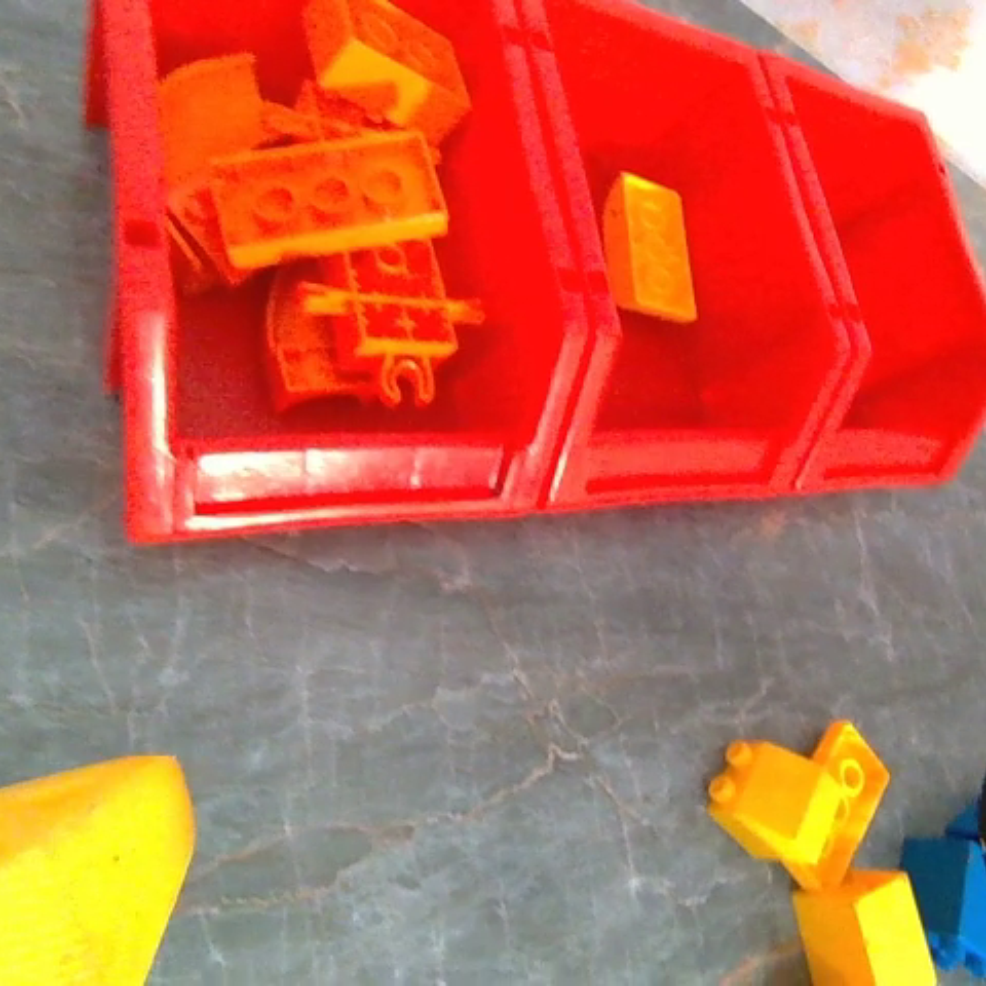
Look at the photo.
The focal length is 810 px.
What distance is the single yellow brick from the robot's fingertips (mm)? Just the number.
289

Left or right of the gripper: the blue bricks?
right

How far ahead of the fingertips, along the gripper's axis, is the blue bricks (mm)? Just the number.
144

